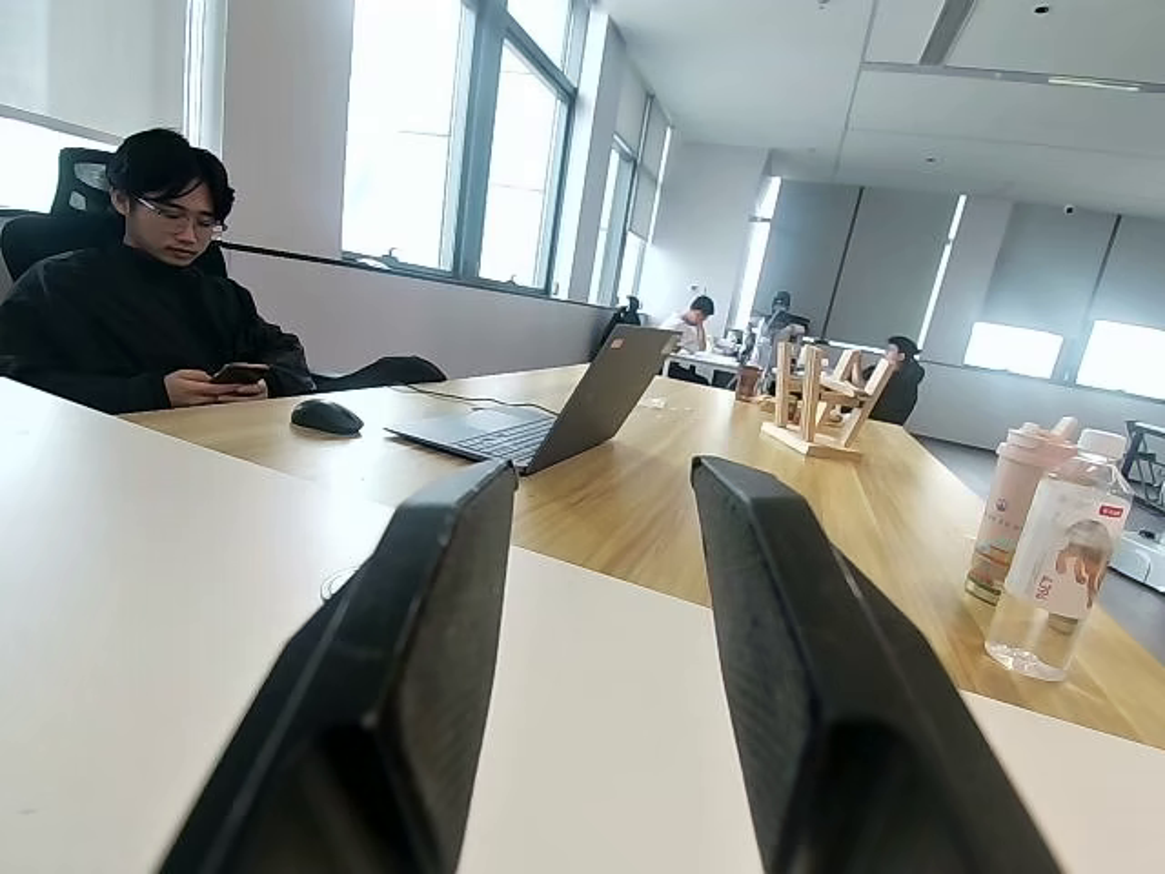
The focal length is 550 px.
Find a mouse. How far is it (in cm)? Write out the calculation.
Location: (326, 419)
Edge pixels: (296, 410), (361, 426)
Size in pixels = √((361 - 296)² + (426 - 410)²) = 67 px
Real size ≈ 9.1 cm
Distance from the camera = focal length · real size / size in pixels = 550 · 9.1 / 67 = 74.7 cm
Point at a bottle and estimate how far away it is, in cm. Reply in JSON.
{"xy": [1047, 574], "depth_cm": 40.8}
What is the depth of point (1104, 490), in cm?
39.4
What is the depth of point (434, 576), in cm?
6.4
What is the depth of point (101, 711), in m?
0.234
